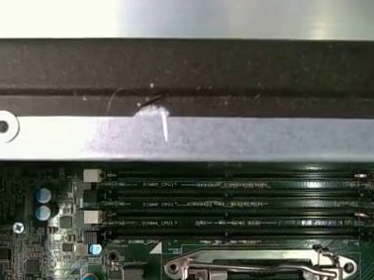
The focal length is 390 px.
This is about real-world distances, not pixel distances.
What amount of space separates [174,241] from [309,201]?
0.245 ft

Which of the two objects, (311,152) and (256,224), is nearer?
(311,152)

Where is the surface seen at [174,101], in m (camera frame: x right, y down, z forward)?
(-0.002, -0.006, 0.061)

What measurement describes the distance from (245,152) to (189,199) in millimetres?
149

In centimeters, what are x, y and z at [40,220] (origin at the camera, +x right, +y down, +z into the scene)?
(-7.5, 4.1, 19.4)

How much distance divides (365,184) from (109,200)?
0.436ft

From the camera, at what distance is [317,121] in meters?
0.062

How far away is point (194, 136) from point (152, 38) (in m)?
0.016

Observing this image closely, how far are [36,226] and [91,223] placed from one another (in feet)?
0.123

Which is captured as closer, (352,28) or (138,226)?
(352,28)

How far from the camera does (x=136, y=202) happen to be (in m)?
0.204

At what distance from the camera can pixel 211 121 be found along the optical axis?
0.061 meters

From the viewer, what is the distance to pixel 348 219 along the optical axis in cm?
21.1

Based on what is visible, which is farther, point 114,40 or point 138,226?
point 138,226

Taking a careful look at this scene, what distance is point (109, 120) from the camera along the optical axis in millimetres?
60

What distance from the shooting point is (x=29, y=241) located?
0.200 metres

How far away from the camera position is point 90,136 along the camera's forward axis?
0.060 meters

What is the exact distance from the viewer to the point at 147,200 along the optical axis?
205mm

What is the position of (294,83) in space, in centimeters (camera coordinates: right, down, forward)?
(1.6, -0.8, 6.1)

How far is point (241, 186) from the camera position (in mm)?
210

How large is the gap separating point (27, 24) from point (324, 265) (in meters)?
0.198
